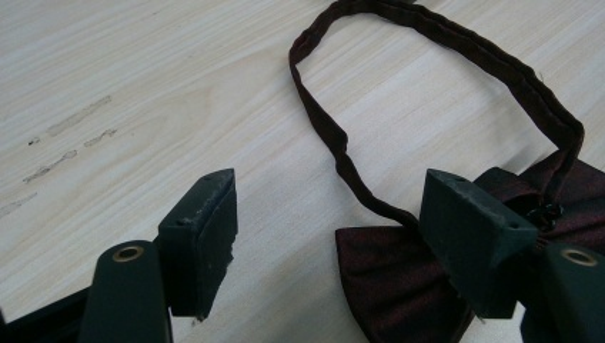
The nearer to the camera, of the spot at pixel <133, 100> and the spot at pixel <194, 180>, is the spot at pixel <194, 180>.
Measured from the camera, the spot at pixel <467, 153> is 15 cm away.
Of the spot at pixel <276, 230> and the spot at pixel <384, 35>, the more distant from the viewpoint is the spot at pixel <384, 35>.
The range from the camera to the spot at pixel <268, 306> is 13 cm.
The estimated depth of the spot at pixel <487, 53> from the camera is 17 cm.
